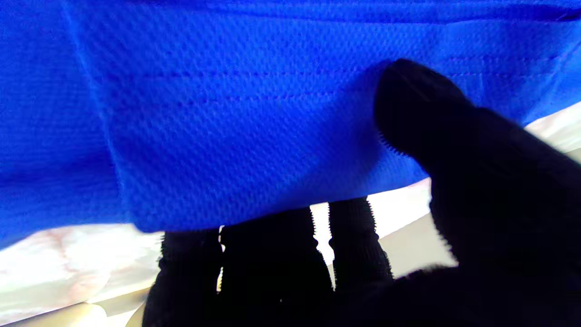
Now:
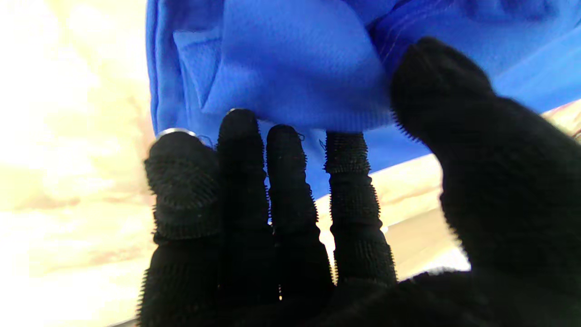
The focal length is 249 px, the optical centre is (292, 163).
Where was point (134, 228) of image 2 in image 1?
out of view
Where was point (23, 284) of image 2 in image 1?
out of view
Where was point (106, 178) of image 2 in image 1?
out of view
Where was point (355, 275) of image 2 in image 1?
on the gripper
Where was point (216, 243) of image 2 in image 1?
on the gripper
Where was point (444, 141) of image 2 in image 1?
on the gripper
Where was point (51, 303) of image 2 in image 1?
out of view
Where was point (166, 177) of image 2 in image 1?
moved
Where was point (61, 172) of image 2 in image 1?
out of view
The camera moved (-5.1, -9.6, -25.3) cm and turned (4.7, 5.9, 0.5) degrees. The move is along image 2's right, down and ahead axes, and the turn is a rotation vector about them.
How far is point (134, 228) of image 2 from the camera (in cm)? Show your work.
Match in image 1: out of view, so can't triangulate
Depth ≈ 22.3 cm
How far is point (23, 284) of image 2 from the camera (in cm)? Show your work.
Match in image 1: out of view, so can't triangulate
Depth ≈ 23.8 cm
